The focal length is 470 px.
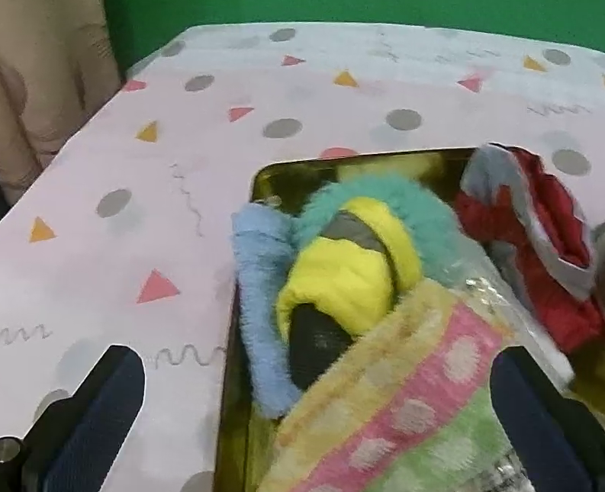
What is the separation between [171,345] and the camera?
0.27 m

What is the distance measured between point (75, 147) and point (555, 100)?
462 millimetres

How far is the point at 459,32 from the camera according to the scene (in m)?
0.47

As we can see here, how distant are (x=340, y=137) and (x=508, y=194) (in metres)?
0.18

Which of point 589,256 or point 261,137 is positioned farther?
point 261,137

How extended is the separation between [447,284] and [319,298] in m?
0.06

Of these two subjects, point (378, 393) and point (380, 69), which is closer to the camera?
point (378, 393)

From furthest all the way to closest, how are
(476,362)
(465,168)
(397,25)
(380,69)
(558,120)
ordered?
(397,25), (380,69), (558,120), (465,168), (476,362)

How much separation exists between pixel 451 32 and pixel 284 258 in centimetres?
38.2

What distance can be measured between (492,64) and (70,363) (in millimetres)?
450

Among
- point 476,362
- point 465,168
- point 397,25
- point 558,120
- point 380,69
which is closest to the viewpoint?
point 476,362

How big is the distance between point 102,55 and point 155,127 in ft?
0.87

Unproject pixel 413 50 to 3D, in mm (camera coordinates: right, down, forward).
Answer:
(116, -204, 453)

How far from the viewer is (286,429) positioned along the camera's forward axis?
7.38 inches

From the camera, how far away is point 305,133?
0.38 m

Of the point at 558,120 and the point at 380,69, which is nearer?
the point at 558,120

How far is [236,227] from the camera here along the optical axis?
235 mm

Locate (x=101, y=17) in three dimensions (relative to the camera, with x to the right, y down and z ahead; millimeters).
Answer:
(-280, -311, 552)

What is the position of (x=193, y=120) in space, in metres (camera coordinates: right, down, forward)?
(-0.103, -0.117, 0.420)

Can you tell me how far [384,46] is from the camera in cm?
46.7

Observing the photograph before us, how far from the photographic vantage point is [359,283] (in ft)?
0.61

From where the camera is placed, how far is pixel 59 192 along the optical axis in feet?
1.25

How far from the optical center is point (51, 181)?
0.40 metres
